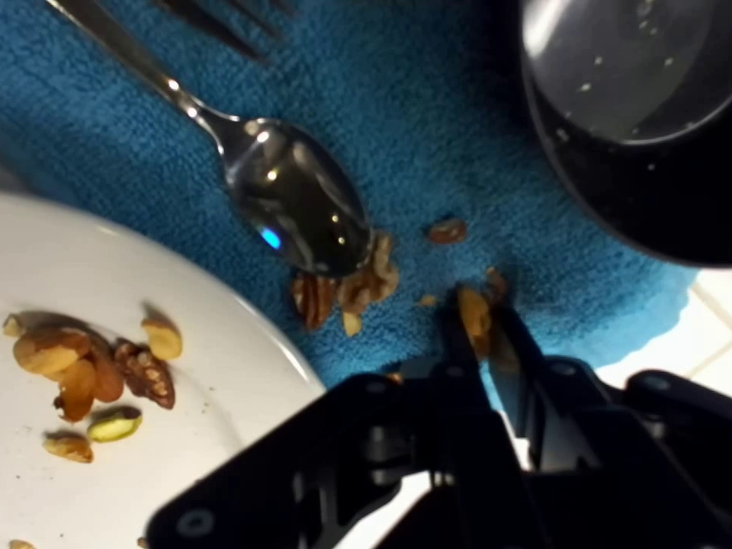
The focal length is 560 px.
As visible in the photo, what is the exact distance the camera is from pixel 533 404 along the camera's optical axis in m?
0.13

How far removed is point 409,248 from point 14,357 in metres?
0.12

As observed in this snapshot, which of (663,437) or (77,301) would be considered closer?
(663,437)

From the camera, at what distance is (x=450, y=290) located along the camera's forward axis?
169 millimetres

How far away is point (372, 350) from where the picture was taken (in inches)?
6.97

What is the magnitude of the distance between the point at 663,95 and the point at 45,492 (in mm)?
228

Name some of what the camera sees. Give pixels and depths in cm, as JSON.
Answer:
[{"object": "black cup", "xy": [648, 220], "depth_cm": 13.6}, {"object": "white plate", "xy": [207, 381], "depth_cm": 16.9}, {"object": "metal spoon", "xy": [299, 198], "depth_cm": 14.7}, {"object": "pecan", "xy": [313, 298], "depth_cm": 16.2}, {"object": "blue cloth", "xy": [413, 115], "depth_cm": 14.4}, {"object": "yellow-brown nut", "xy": [473, 314], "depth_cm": 16.1}]

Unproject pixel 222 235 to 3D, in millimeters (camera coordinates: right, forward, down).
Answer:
(-40, 157, -11)

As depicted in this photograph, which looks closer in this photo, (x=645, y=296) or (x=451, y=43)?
(x=451, y=43)

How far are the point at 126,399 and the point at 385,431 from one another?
0.10 meters

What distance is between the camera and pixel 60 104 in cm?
13.9

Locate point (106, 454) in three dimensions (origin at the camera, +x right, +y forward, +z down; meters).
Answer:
(-0.086, 0.187, 0.060)

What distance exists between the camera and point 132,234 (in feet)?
0.46

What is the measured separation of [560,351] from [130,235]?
5.25 inches

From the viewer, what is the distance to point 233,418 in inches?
6.96

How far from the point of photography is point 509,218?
158 mm

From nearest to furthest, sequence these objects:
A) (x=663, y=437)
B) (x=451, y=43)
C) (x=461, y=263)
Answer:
1. (x=663, y=437)
2. (x=451, y=43)
3. (x=461, y=263)

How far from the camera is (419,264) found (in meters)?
0.17
